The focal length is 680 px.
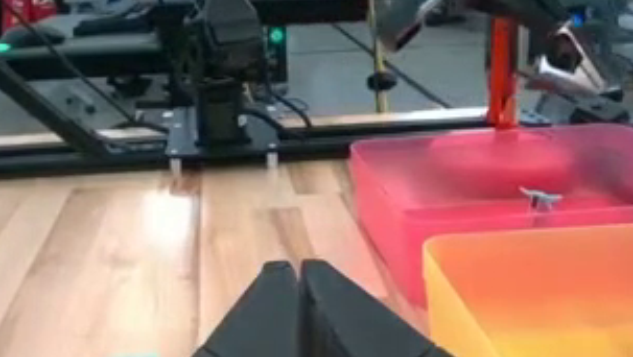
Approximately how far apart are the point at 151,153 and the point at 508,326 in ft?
1.463

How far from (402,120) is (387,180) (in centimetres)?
23.8

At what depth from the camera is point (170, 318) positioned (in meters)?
0.457

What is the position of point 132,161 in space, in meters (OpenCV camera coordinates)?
(-0.206, -0.019, 0.739)

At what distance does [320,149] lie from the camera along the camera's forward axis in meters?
0.771

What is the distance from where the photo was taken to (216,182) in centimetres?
70.2

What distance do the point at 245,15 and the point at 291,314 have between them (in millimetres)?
651

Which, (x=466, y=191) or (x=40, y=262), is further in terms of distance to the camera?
(x=466, y=191)

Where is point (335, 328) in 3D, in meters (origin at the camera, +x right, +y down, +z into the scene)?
(0.002, 0.018, 0.081)

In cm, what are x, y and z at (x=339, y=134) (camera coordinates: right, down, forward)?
(2.5, -5.2, 81.1)

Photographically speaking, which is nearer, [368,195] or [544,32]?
[544,32]

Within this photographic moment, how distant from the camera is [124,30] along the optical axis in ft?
4.342

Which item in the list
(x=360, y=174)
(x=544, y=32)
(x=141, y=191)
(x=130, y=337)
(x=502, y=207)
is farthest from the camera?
(x=141, y=191)

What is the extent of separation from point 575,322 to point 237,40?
42.3 cm

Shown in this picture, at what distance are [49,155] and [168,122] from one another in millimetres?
158

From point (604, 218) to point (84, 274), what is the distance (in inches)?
14.71

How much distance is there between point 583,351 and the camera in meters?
0.426

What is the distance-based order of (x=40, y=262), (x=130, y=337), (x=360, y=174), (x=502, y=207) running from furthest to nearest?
1. (x=502, y=207)
2. (x=360, y=174)
3. (x=40, y=262)
4. (x=130, y=337)

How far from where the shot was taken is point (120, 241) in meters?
0.571

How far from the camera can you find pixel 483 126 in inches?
32.93

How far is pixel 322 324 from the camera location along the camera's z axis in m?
0.084

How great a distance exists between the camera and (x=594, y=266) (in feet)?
1.453

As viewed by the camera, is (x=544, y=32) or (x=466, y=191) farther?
(x=466, y=191)
